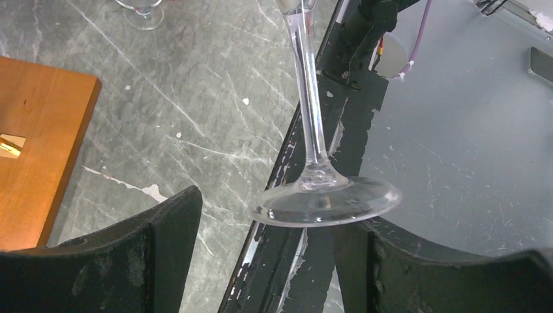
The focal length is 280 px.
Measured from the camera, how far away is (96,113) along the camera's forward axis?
13.94 inches

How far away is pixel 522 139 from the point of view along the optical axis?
519mm

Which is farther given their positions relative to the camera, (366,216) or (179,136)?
(179,136)

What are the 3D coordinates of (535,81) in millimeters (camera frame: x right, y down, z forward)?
(538, -160, 578)

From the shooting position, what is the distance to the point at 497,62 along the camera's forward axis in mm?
565

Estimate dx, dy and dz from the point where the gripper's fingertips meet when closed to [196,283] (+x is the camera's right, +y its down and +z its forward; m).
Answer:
(-0.086, 0.129, 0.177)

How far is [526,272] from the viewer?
0.118 ft

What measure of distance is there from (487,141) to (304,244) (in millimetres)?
390

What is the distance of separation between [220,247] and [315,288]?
13.1 cm

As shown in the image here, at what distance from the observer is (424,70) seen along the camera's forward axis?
507mm

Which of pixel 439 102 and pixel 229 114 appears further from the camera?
pixel 439 102

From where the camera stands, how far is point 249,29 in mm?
446

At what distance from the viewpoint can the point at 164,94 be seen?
0.382 meters

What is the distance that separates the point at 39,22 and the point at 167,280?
0.445 meters

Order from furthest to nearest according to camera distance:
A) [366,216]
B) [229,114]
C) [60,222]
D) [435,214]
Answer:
[435,214] → [229,114] → [60,222] → [366,216]

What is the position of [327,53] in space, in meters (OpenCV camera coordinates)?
(0.086, -0.172, 0.462)

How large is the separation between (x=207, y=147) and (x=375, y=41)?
309 millimetres

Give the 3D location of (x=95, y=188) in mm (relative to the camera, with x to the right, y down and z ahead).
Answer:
(-213, 35, 330)

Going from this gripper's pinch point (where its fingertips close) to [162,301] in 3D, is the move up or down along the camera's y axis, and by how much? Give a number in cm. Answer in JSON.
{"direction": "down", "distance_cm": 3.3}

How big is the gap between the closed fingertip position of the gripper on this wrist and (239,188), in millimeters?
226

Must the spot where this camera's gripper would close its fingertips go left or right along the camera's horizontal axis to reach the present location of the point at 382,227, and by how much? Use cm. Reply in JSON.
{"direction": "right", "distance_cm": 4.1}

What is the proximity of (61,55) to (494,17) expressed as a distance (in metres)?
0.813

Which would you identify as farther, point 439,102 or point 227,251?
point 439,102

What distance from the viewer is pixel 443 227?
1.388 feet

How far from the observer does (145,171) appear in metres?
0.348

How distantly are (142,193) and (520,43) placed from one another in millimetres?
795

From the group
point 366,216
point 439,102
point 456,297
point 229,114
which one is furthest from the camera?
point 439,102
